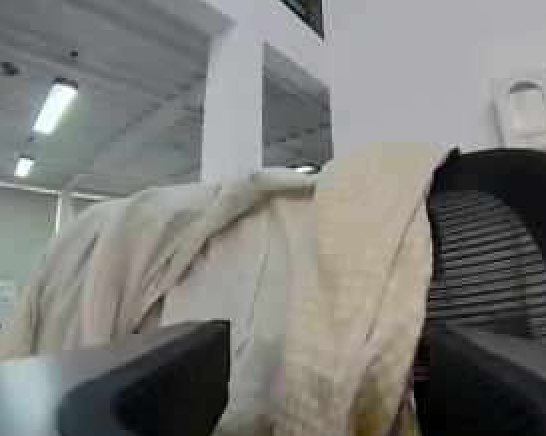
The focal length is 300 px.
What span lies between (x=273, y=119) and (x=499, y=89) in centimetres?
244.6

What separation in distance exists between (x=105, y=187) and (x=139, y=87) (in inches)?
140.33

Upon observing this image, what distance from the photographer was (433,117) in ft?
5.404

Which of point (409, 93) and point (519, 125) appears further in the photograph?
point (409, 93)

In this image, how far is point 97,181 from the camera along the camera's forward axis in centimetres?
514.0

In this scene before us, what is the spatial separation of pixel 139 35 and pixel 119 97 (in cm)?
100.0

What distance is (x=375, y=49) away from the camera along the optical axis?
6.337ft

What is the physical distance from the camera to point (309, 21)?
2.393 metres

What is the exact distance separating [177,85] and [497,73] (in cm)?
254.1

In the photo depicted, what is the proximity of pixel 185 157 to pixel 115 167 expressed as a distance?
1206 mm

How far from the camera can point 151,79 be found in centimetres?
242.8

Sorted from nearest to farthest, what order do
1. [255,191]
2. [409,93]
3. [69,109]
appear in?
[255,191]
[409,93]
[69,109]

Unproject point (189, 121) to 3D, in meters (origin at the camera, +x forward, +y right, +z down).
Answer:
(3.286, -0.970, -1.074)

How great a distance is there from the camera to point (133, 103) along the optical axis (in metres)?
2.848

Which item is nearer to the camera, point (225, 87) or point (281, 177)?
point (281, 177)

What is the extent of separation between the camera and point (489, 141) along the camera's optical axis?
1417 mm

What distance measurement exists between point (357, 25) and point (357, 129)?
35.98 inches

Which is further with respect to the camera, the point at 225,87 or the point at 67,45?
the point at 67,45

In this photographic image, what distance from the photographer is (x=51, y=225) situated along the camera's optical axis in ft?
17.213

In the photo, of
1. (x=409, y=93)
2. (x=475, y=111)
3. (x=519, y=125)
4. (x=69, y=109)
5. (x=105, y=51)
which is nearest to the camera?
(x=519, y=125)

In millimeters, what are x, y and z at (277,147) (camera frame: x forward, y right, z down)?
(4091, 43, -976)

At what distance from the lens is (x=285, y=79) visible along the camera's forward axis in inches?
80.41

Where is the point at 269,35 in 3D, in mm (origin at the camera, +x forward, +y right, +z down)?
(1672, -52, -1129)
